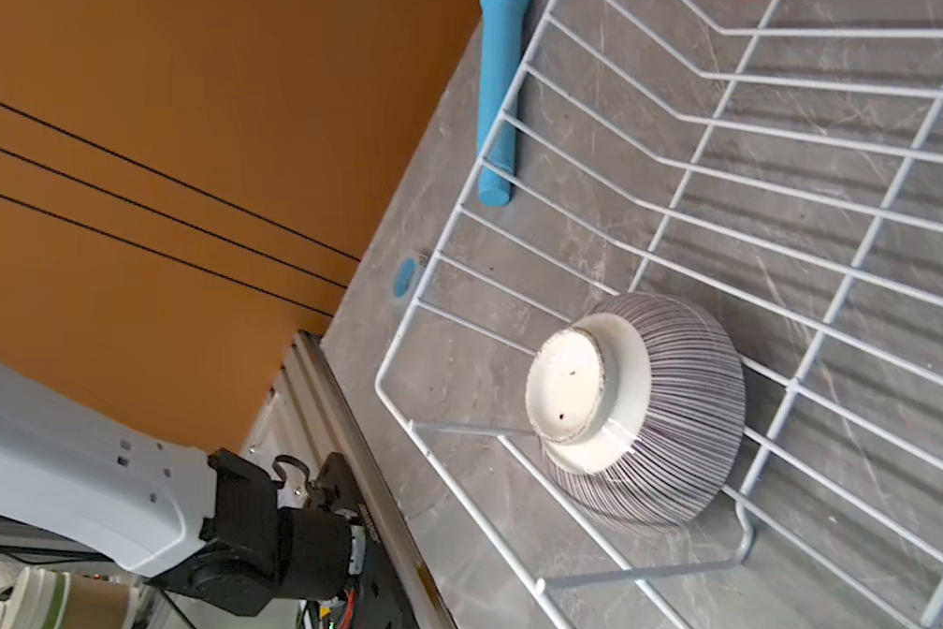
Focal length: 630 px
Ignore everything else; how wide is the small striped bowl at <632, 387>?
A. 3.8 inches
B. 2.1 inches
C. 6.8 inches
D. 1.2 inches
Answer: A
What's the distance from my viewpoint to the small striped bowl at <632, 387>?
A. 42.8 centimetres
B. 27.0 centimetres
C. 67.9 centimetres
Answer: B
